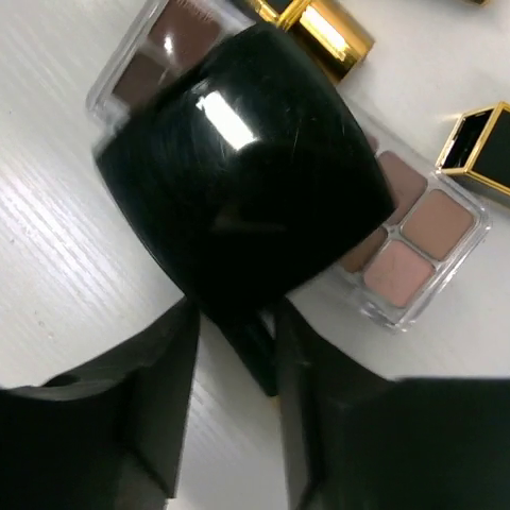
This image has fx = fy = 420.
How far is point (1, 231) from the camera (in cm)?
14.8
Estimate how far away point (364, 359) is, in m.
0.153
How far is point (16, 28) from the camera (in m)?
0.137
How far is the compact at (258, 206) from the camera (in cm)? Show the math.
Actual size: about 6.1 cm
Endpoints: (172, 278), (357, 124)
Size in pixels = sqrt((357 - 172)^2 + (278 - 124)^2) = 241 px
Depth = focal length * actual size / size in pixels = 420 * 6.1 / 241 = 10.6 cm
